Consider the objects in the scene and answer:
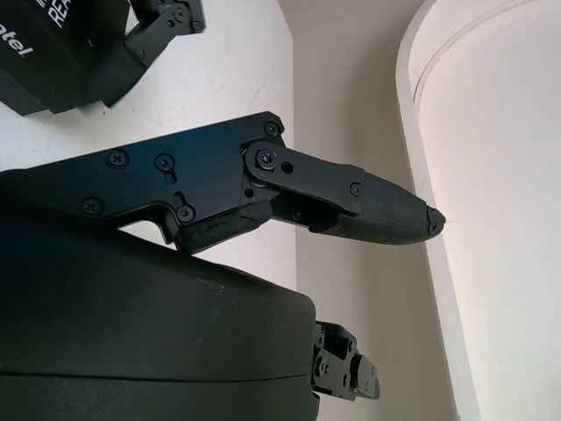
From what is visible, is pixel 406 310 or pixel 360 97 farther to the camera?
pixel 360 97

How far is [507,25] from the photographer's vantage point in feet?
2.737

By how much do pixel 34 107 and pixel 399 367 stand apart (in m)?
0.610

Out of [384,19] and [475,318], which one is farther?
[384,19]

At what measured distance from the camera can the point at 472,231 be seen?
679mm

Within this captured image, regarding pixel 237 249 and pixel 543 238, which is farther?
pixel 543 238

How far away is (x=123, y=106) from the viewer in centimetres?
29.9

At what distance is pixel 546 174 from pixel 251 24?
632 mm

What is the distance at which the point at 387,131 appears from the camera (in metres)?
0.772

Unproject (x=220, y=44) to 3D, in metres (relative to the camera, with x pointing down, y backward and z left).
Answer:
(-0.237, -0.486, 0.096)

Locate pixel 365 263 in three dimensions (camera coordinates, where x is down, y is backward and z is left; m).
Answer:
(0.100, -0.661, -0.150)

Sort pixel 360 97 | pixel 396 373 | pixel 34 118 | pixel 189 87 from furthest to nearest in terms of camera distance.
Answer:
1. pixel 360 97
2. pixel 396 373
3. pixel 189 87
4. pixel 34 118

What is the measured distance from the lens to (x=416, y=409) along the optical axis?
0.560 m

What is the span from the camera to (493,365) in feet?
1.954

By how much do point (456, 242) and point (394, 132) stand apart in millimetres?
270

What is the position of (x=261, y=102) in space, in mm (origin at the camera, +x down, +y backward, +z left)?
(-202, -636, 48)

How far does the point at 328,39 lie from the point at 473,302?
0.721 meters

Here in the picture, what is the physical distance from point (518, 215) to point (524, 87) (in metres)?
0.303

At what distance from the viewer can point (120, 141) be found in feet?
0.970

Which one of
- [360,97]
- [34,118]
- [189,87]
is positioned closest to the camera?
[34,118]

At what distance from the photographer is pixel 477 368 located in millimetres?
602

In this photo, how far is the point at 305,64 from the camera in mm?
903

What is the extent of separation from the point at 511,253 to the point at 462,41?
1.848 ft
